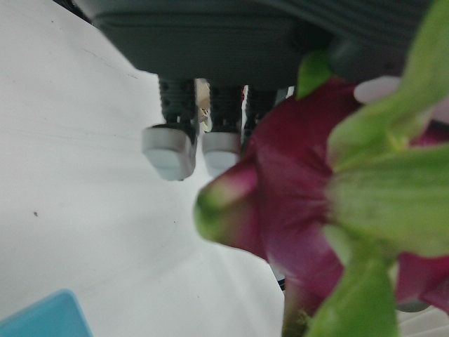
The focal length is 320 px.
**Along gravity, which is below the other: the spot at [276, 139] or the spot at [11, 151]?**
It's the spot at [11, 151].

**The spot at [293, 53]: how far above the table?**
Its height is 377 mm.

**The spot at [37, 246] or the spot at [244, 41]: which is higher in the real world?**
The spot at [244, 41] is higher.

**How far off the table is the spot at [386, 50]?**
It's 392 mm up.

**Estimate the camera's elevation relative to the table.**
The camera is at 369 mm.

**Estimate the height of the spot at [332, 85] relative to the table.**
Its height is 382 mm.

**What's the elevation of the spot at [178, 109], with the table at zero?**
It's 329 mm up.

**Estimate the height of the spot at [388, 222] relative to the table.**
Its height is 376 mm.

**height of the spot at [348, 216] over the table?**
It's 369 mm up.

